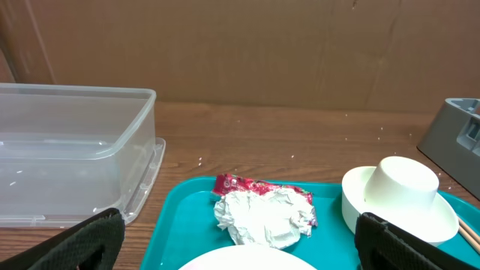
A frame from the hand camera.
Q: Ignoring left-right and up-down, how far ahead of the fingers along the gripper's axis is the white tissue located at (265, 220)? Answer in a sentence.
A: The axial distance from the jaws to the white tissue located at (265, 220) is 11.8 cm.
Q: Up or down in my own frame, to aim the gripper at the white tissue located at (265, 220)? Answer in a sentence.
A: In the tool frame, pointing straight at the white tissue located at (265, 220) requires the gripper to move down.
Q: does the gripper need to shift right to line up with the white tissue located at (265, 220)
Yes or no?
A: yes
